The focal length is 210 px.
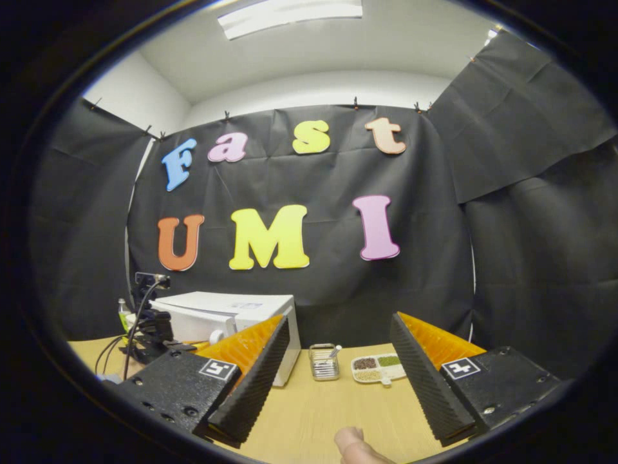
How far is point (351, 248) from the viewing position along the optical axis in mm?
846

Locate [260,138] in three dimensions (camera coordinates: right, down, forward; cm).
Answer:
(-28.6, -58.8, 103.8)

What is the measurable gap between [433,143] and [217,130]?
1.273 metres

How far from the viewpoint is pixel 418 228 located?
83.2 cm

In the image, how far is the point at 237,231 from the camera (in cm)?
93.0

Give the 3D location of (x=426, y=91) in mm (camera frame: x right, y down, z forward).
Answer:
(1091, -1608, 1328)

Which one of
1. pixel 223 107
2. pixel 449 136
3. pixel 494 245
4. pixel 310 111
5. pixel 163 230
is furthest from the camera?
pixel 223 107

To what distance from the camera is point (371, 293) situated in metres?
0.796

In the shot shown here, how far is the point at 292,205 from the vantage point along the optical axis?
936mm

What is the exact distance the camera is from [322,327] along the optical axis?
0.789 metres

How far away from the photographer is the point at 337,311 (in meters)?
0.798

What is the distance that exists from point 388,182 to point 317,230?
0.416 metres

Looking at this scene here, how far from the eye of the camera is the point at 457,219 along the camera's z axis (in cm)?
78.9

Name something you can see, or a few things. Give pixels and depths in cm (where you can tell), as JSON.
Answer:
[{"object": "small metal basket", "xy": [324, 361], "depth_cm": 49.6}, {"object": "wooden table", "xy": [330, 412]}, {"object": "microwave", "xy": [227, 316], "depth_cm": 45.3}]

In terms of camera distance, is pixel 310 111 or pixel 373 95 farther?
pixel 373 95

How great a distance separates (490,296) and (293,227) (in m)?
0.928

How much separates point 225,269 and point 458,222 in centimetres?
110.6

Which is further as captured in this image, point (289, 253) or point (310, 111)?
point (310, 111)
